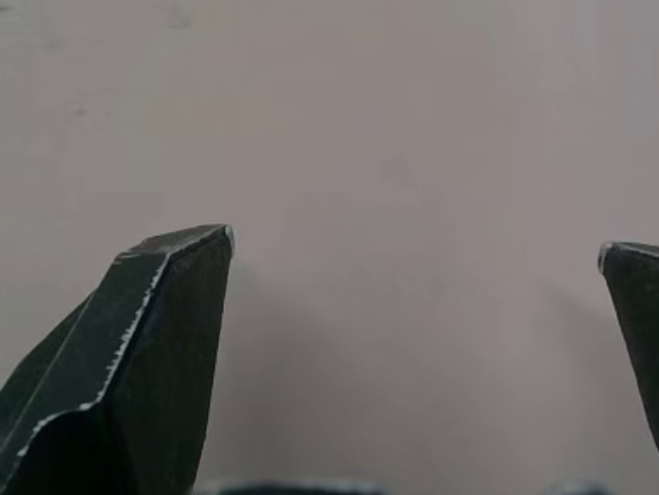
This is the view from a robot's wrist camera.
Query: How far is pixel (215, 302) away from pixel (153, 275)? Measure in millimeters. Digits only.
Result: 19
Query: How far is pixel (625, 331) away from pixel (453, 348)? Measure in millimeters. Digits only.
Result: 33
Query: How far is pixel (448, 295) away from pixel (395, 211)? Measure in millimeters. Digits only.
Result: 21
Query: Of the two, pixel (215, 302) and pixel (395, 211), which one is farther back?
Result: pixel (395, 211)
Query: Looking at this photo, is pixel (451, 402) or pixel (153, 275) farther from where the picture was taken?
Result: pixel (451, 402)
